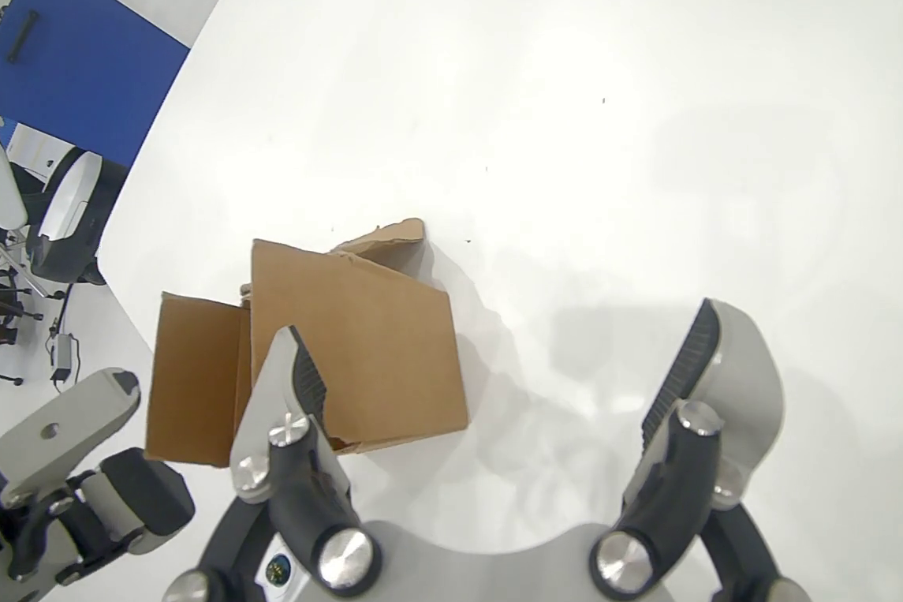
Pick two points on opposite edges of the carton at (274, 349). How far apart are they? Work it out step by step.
True span ≈ 14.9 cm
Opposite edges: (153, 367), (453, 325)
Span in pixels = √((453 - 153)² + (367 - 325)²) = 303 px
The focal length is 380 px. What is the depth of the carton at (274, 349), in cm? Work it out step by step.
Distance = focal length · true span / span in pixels = 380 · 14.9 / 303 = 18.7 cm
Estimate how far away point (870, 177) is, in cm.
15.7
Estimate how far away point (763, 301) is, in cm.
16.5
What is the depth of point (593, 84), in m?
0.22
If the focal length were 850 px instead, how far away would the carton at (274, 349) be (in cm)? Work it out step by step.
Distance = focal length · true span / span in pixels = 850 · 14.9 / 303 = 41.8 cm
